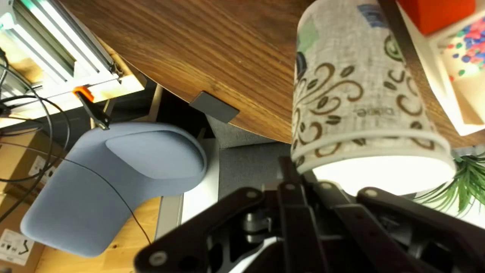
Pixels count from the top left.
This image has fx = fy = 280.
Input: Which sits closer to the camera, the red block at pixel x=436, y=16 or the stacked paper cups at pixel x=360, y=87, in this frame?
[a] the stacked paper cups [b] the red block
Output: a
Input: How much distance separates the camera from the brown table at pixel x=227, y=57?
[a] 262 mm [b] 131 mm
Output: a
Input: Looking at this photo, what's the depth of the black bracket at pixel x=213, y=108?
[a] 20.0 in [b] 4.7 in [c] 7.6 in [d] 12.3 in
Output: d
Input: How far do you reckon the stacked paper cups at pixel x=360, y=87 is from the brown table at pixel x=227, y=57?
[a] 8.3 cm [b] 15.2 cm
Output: b
